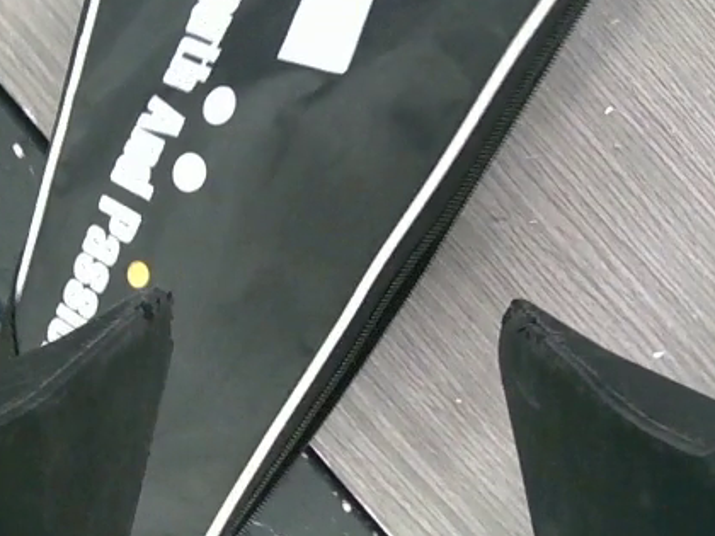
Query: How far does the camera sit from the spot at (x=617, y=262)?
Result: 25.3 centimeters
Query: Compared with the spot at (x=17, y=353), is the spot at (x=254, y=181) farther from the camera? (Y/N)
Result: N
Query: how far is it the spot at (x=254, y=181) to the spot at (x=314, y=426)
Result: 9.4 centimeters
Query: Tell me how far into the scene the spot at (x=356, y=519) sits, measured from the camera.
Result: 27.4 centimeters
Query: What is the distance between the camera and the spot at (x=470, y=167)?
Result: 20.3 centimeters
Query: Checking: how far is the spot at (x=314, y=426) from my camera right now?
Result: 24.9 centimeters
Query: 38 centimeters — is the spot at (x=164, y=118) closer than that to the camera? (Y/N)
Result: Y
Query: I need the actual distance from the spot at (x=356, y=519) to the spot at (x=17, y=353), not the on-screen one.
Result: 14.8 centimeters
